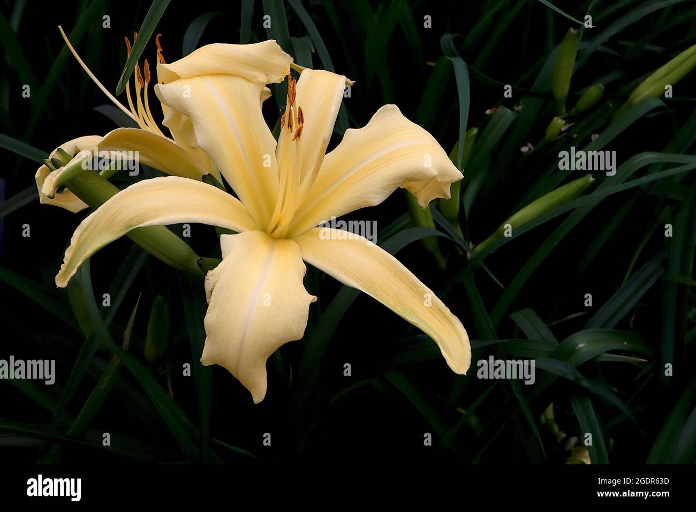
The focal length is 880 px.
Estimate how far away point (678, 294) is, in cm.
41.3
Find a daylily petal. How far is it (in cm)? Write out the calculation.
Location: (152, 212)
Edge pixels: (72, 238), (234, 197)
Apparent size = √((234 − 72)² + (238 − 197)²) = 167 px
Actual size ≈ 5.9 cm
Distance from the camera = focal length × actual size / apparent size = 880 × 5.9 / 167 = 31.1 cm
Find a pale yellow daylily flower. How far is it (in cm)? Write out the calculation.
Location: (281, 210)
Edge pixels: (156, 92), (468, 338)
Apparent size = √((468 − 156)² + (338 − 92)²) = 397 px
Actual size ≈ 15.1 cm
Distance from the camera = focal length × actual size / apparent size = 880 × 15.1 / 397 = 33.5 cm
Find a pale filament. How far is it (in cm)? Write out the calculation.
Location: (288, 165)
Edge pixels: (281, 238), (295, 80)
Apparent size = √((295 − 281)² + (238 − 80)²) = 159 px
Actual size ≈ 6.1 cm
Distance from the camera = focal length × actual size / apparent size = 880 × 6.1 / 159 = 33.8 cm
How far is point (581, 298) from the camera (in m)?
0.46
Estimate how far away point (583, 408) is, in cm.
39.1
